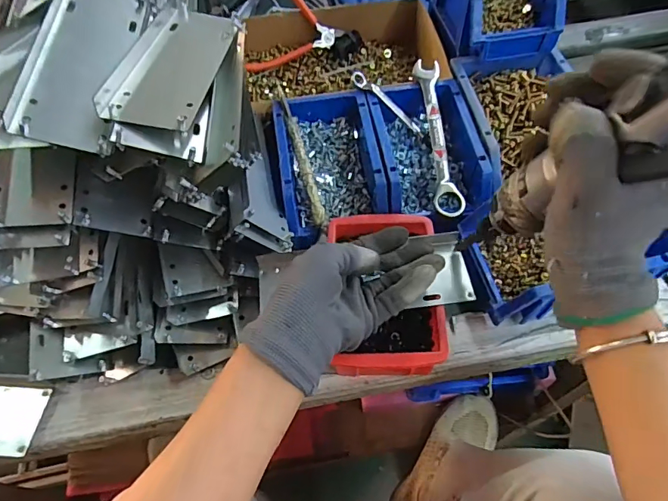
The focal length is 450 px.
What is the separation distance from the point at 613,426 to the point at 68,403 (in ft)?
1.385

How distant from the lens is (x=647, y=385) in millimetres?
238

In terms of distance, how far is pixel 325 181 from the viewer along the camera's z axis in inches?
19.22

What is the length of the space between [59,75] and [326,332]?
0.278m

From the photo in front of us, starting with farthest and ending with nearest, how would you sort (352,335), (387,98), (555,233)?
(387,98) > (352,335) > (555,233)

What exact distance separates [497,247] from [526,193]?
159 mm

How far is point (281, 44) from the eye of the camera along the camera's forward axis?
0.628 meters

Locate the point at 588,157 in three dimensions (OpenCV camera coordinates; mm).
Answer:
(122, -44, 218)

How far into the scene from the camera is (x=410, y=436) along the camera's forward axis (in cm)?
73.6

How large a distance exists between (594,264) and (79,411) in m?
0.412

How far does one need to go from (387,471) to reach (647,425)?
2.959 feet

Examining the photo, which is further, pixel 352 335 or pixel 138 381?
pixel 138 381

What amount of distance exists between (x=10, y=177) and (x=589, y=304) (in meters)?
0.420

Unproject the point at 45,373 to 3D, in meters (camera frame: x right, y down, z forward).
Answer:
(-0.238, 0.103, 0.364)

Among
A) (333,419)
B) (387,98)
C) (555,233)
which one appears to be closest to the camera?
(555,233)

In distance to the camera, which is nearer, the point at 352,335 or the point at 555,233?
the point at 555,233

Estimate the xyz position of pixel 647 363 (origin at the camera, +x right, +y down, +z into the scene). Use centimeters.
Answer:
(16.7, 6.1, 23.7)

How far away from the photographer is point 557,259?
0.255 meters

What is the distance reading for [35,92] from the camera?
1.056 ft

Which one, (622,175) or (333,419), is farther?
(333,419)

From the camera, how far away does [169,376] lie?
403 mm

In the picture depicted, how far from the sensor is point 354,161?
50.6 cm

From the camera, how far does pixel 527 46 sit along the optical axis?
0.505m
